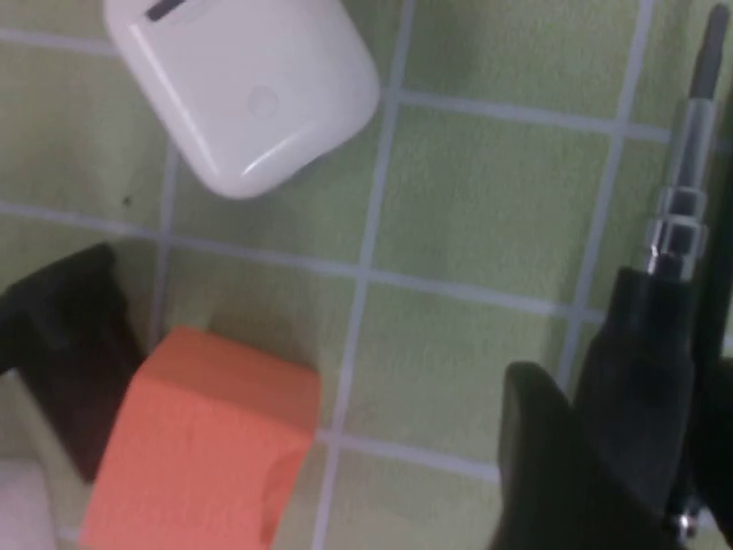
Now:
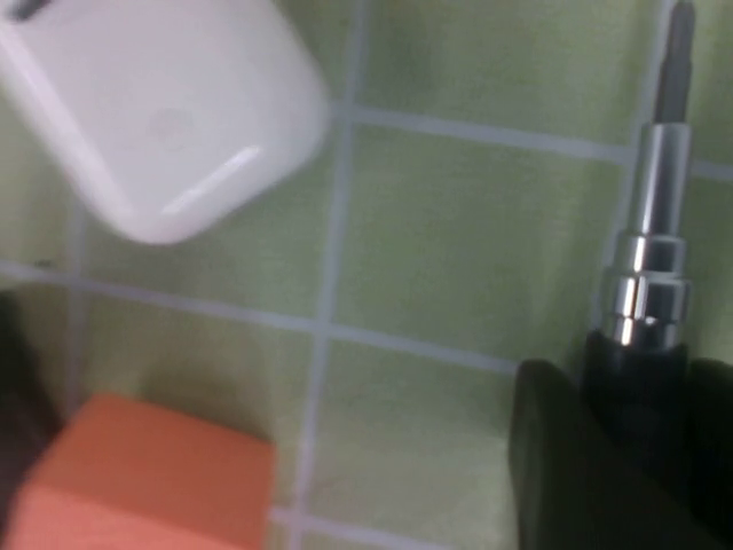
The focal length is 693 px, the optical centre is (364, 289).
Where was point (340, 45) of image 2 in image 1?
[386, 39]
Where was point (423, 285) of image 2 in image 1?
[448, 237]
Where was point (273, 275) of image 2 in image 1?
[324, 228]
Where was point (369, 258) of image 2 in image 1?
[404, 214]
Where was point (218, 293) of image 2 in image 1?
[278, 244]
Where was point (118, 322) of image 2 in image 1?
[194, 268]
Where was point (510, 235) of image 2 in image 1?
[521, 195]
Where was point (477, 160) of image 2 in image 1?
[494, 133]
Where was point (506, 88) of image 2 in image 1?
[519, 75]
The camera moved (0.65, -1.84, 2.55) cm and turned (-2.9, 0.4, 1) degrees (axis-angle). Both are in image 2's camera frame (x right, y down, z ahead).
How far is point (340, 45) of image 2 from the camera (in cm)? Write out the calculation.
In image 1: (386, 39)
Lens distortion: small
Without the rotation = (386, 39) rotated by (2.9, -0.4, -1) degrees = (377, -2)
Shift in y = -2 - 45 = -47 px
Pixels from centre = -2 - 289 = -291 px
Depth = (focal length * move down - pixels from centre * move ahead) / shift = (693 * (-1.84) - (-291) * 2.55) / (-47) = (-1275.12 - (-742.05)) / (-47) = -533.07 / (-47) = 11.3 cm
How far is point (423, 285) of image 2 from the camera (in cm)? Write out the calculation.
In image 1: (448, 237)
Lens distortion: small
Without the rotation = (448, 237) rotated by (2.9, -0.4, -1) degrees = (442, 200)
Shift in y = 200 - 285 = -85 px
Pixels from centre = 200 - 289 = -89 px
Depth = (focal length * move down - pixels from centre * move ahead) / shift = (693 * (-1.84) - (-89) * 2.55) / (-85) = (-1275.12 - (-226.95)) / (-85) = -1048.17 / (-85) = 12.3 cm
